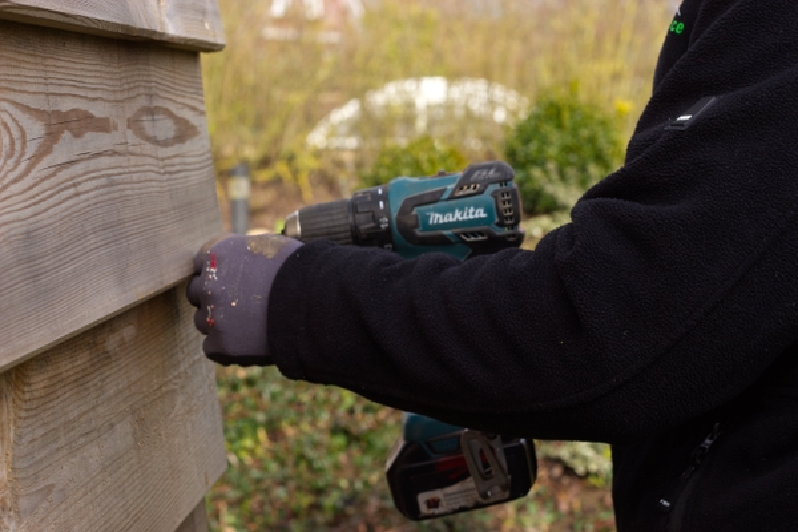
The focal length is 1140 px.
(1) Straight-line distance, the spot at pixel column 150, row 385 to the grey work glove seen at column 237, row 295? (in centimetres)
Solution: 10.2 cm
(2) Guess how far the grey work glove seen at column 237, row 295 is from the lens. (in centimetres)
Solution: 76.9 cm
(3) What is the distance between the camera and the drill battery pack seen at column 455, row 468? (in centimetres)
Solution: 93.0 cm
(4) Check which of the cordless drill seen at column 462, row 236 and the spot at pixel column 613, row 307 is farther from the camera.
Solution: the cordless drill seen at column 462, row 236
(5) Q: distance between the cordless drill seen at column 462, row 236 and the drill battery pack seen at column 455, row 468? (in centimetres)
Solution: 19.5 cm
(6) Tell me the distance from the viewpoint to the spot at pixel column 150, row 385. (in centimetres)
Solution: 81.2 cm
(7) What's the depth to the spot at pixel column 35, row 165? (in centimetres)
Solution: 66.9 cm
